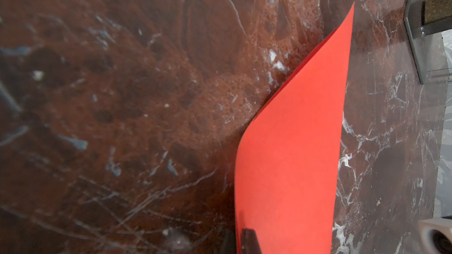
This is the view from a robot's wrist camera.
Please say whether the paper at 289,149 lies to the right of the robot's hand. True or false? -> True.
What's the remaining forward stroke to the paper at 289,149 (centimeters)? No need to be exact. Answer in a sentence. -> Looking down the gripper's axis, the fingertips are behind the paper at 289,149 by 4 centimeters.
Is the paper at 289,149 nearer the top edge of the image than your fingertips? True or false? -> True.
